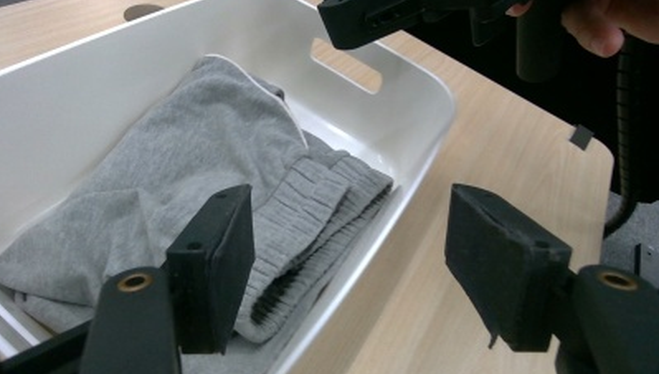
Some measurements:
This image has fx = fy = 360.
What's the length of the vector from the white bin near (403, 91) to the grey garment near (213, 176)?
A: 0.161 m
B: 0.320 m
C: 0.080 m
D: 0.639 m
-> A: 0.161 m
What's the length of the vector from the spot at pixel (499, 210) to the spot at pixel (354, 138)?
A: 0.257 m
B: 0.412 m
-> A: 0.257 m
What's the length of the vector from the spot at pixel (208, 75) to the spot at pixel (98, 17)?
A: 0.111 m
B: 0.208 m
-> B: 0.208 m
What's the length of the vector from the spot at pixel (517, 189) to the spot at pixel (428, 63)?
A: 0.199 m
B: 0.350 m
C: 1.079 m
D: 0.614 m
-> A: 0.199 m
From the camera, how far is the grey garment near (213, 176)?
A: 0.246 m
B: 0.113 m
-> A: 0.246 m
